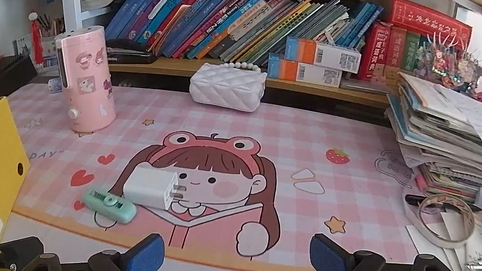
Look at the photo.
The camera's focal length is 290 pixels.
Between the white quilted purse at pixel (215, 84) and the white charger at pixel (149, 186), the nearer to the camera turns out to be the white charger.
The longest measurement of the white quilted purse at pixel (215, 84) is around 12.4 cm.
